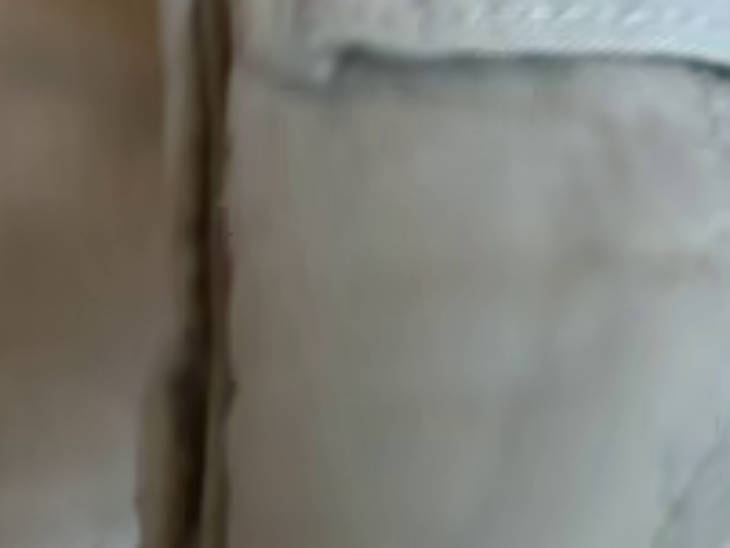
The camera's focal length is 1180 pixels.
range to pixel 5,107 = 24.9 cm
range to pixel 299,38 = 23.6 cm
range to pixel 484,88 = 24.3 cm
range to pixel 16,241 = 25.4 cm
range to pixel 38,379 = 25.9 cm
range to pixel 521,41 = 24.6 cm
